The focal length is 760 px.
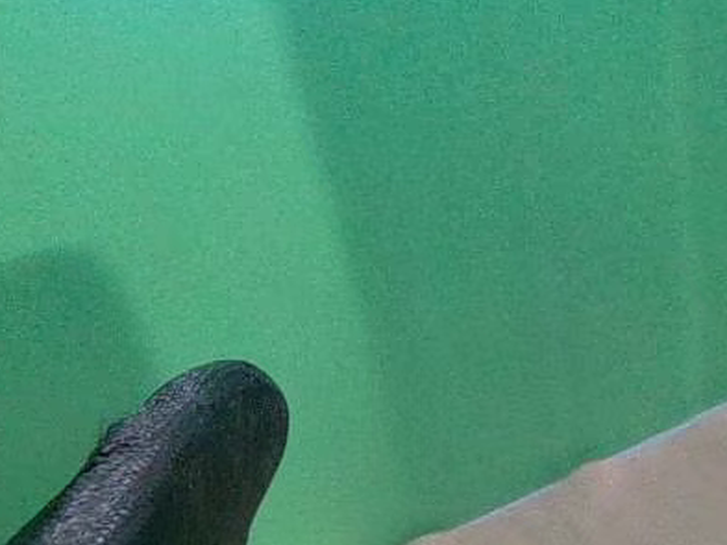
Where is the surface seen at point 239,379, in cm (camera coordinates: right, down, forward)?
(-1.5, 1.3, 9.3)

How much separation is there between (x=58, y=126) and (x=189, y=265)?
0.213ft

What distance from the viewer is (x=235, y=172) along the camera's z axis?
30.1cm

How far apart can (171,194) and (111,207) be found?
21 millimetres

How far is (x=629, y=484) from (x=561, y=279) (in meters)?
0.112

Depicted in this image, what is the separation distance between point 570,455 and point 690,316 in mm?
95

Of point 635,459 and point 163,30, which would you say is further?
point 635,459

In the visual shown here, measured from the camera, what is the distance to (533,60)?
0.318 metres

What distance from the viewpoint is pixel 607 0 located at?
319 mm

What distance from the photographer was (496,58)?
314 millimetres

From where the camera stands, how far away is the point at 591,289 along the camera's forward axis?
0.356m

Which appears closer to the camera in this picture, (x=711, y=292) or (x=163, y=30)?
(x=163, y=30)

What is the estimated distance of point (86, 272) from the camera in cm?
29.6

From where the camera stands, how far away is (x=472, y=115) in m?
0.318

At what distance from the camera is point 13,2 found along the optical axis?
0.267 metres

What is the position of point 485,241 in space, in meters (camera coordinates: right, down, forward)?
(0.054, -0.014, 0.335)

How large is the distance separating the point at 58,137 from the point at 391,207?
124 millimetres

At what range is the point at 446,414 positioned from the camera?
353mm

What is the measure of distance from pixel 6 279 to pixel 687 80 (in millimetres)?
292

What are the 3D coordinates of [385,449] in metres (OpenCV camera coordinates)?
(0.010, 0.082, 0.349)
